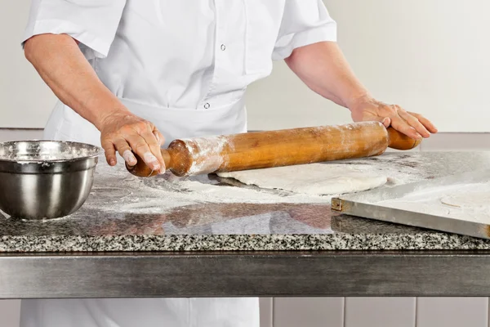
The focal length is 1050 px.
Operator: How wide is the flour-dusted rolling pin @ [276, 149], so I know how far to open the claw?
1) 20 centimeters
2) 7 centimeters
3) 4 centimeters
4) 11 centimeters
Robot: 2) 7 centimeters
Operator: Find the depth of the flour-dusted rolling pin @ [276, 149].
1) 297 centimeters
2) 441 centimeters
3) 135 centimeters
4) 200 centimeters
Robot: 4) 200 centimeters
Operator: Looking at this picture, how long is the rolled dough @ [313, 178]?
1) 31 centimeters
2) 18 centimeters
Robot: 1) 31 centimeters
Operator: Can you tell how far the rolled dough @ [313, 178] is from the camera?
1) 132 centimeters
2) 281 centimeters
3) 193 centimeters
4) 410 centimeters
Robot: 3) 193 centimeters
